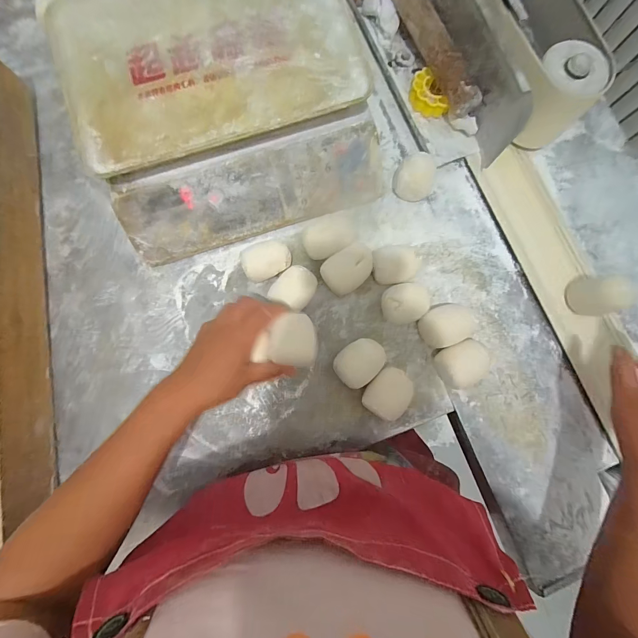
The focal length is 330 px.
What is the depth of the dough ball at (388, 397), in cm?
41.5
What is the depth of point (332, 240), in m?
0.407
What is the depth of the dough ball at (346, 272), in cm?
42.5
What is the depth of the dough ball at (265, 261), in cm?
42.6
